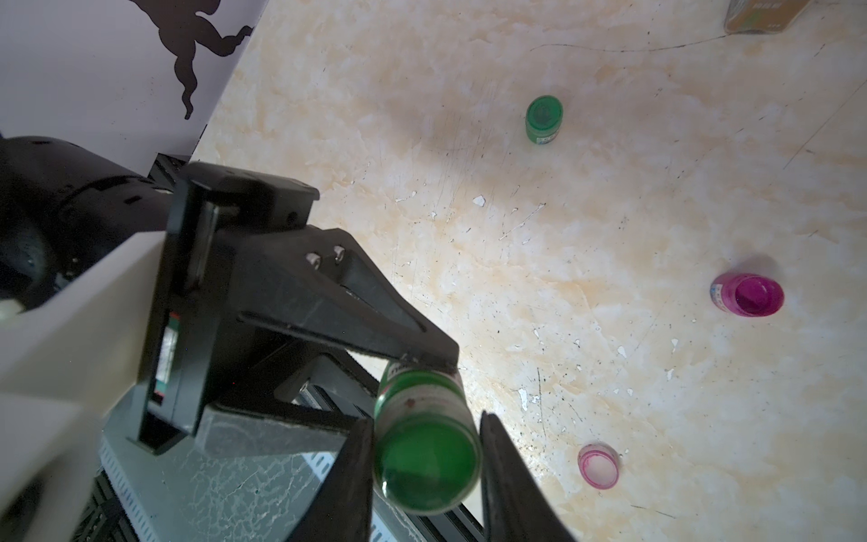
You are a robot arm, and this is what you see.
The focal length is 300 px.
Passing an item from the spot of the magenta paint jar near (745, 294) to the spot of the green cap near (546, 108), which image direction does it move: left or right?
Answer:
left
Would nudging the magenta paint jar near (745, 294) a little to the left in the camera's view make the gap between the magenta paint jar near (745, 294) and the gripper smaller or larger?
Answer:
smaller
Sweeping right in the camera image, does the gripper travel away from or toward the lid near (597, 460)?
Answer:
toward
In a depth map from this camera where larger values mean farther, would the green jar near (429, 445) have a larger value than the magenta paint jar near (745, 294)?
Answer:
no
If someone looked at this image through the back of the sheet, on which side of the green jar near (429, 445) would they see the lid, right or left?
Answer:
left
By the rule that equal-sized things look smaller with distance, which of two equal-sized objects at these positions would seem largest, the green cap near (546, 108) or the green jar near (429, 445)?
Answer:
the green jar
